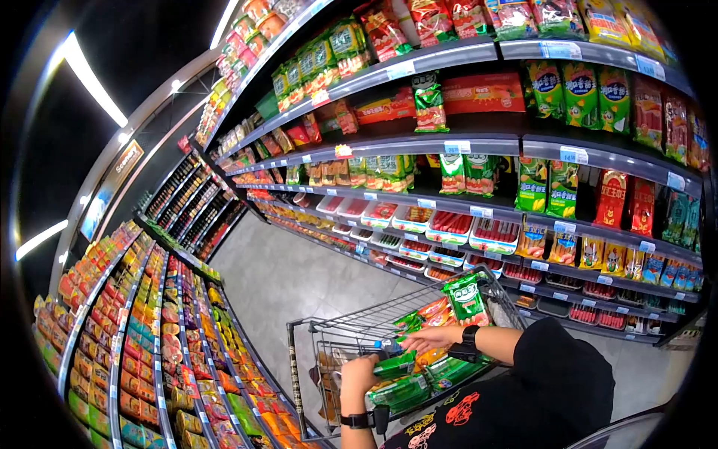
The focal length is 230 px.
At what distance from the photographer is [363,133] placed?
98.3 cm

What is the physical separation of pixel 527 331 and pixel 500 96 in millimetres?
617

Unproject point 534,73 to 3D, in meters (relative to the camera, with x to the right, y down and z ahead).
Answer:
(0.441, -0.398, 0.387)

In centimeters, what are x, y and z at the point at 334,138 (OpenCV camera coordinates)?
(-16.8, -43.5, 111.9)

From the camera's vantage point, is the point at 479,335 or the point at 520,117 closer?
the point at 479,335

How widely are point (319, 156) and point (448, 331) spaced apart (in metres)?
0.954

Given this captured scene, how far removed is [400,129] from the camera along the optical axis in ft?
2.985

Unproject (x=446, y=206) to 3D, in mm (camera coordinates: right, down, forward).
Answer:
(297, -65, 836)

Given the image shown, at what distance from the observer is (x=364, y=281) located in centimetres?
199.1

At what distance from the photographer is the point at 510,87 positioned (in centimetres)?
48.1

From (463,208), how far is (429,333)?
0.469m

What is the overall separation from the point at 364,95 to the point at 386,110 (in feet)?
0.434

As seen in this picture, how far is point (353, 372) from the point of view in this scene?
420 millimetres

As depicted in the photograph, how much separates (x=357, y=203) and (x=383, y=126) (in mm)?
730

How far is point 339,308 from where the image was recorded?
6.048 ft

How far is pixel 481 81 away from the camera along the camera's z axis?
1.741ft

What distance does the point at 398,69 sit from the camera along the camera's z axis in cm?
48.2

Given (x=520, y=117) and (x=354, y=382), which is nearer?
(x=354, y=382)

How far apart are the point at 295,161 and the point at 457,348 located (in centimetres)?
124.6

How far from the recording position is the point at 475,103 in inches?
23.76
